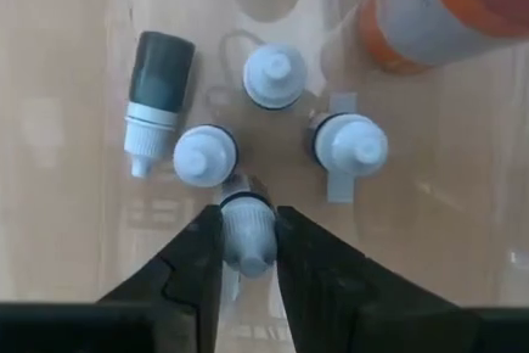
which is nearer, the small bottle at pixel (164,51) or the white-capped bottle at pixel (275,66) The white-capped bottle.
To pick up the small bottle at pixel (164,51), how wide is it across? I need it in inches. 0.7 in.
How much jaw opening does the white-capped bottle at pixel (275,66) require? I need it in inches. 0.7 in.
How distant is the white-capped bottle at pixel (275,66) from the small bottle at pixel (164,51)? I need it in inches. 1.6 in.
